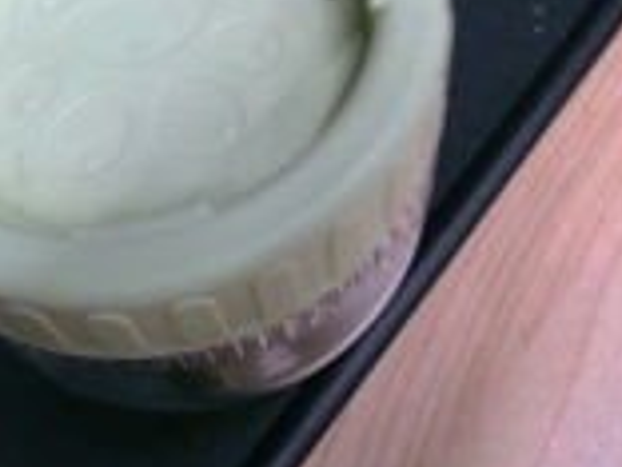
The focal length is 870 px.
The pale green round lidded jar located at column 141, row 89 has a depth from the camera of 112 millimetres.
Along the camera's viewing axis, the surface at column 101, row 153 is 109 millimetres out.
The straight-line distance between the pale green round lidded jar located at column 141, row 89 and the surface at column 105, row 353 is 35 millimetres.
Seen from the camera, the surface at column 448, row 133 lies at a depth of 185 millimetres.
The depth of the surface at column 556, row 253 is 185 millimetres.
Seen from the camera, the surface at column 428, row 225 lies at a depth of 176 millimetres.
